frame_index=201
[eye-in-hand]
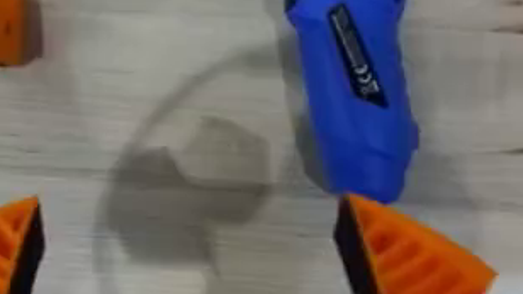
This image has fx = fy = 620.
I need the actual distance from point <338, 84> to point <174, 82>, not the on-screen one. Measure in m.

0.090

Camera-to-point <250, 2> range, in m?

0.331

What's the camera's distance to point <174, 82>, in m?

0.332

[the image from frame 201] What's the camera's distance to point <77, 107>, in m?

0.330

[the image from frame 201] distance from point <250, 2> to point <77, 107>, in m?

0.108

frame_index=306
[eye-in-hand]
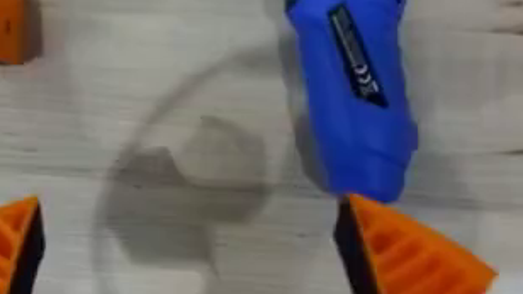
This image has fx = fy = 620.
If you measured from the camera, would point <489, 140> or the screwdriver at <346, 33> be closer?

screwdriver at <346, 33>

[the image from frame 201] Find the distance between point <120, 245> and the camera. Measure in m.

0.336

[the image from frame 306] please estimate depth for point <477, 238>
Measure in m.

0.344

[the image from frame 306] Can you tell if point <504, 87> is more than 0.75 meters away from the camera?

No.

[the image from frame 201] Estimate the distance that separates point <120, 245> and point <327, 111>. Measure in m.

0.135

